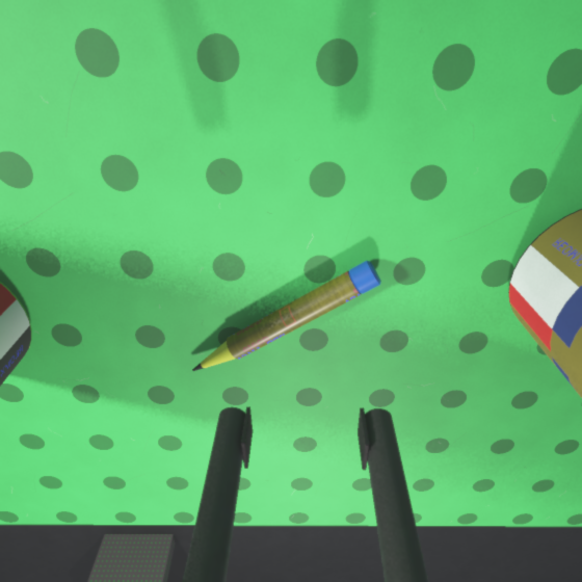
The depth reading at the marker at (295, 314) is eight inches.
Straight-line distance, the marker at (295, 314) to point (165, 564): sixty-two inches.
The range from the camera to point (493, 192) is seven inches.
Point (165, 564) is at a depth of fifty-five inches.
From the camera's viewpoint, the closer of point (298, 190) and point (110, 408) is point (298, 190).
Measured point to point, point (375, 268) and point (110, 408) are seven inches apart.
